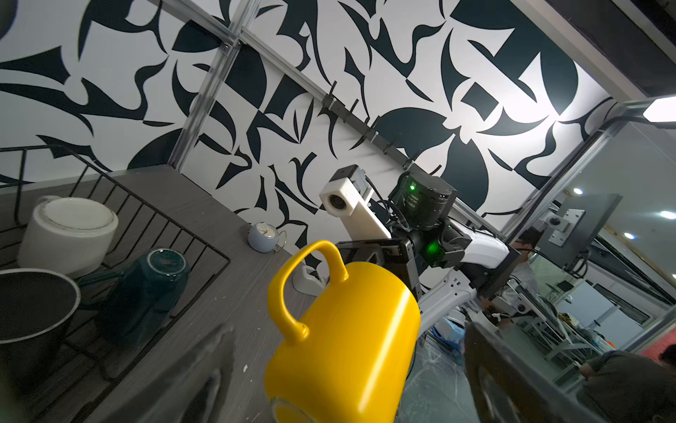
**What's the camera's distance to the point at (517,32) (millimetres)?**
645 mm

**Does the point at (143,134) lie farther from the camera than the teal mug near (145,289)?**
yes

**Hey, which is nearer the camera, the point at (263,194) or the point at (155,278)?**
the point at (155,278)

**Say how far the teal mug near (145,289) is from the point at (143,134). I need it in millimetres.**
517 mm

